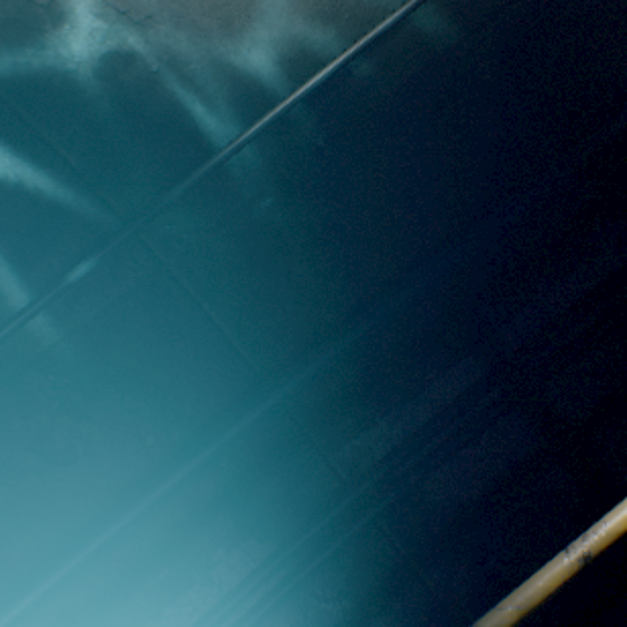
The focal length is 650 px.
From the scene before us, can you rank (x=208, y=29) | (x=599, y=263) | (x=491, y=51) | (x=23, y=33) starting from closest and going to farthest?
1. (x=23, y=33)
2. (x=208, y=29)
3. (x=491, y=51)
4. (x=599, y=263)

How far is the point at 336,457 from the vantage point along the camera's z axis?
2611 mm

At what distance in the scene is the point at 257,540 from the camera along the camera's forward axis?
8.42 feet

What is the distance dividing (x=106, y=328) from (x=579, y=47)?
202 centimetres

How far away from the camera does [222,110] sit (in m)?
2.27

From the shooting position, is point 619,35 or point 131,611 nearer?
point 619,35

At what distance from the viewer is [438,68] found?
2.31 meters

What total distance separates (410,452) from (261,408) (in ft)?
1.95

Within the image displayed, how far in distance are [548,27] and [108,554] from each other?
2.44 m

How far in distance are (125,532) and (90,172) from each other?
4.04 feet

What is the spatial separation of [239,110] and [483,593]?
208 cm

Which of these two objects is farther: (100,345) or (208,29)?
(100,345)

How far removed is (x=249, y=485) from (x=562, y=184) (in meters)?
1.62

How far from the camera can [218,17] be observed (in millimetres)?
2125

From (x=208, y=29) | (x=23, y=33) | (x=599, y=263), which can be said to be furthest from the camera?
(x=599, y=263)

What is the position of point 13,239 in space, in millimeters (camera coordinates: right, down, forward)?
(-981, -261, 2264)

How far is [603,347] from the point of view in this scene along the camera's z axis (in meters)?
2.51

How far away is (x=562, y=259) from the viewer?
2462 mm

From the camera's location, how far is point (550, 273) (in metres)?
2.47

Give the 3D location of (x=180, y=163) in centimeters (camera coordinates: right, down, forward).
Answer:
(-46, -54, 232)

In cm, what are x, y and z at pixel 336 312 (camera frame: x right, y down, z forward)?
(10, -1, 252)

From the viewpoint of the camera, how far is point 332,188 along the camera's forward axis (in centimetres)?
241

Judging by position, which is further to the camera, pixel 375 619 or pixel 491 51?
pixel 375 619
